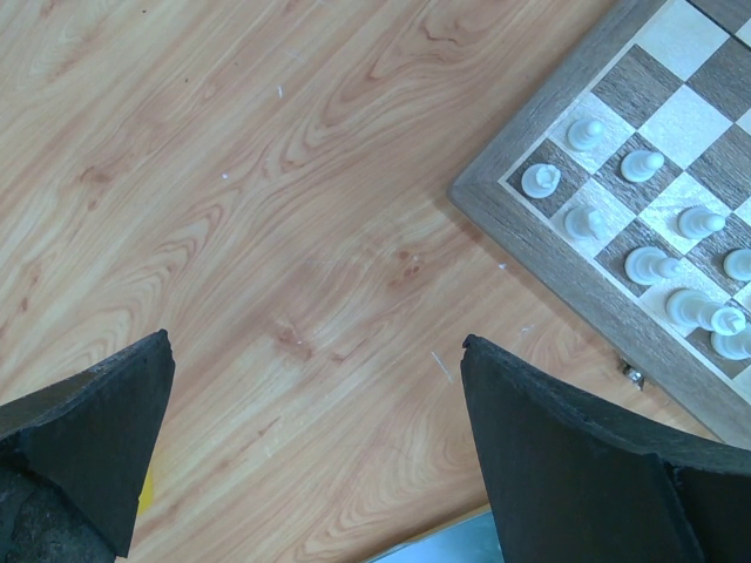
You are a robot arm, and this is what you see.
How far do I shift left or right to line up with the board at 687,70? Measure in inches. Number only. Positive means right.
7.1

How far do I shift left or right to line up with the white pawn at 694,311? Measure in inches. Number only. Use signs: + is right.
7.4

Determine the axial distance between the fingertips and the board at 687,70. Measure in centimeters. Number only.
15.8

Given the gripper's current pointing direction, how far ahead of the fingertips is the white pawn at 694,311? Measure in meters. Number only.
0.068

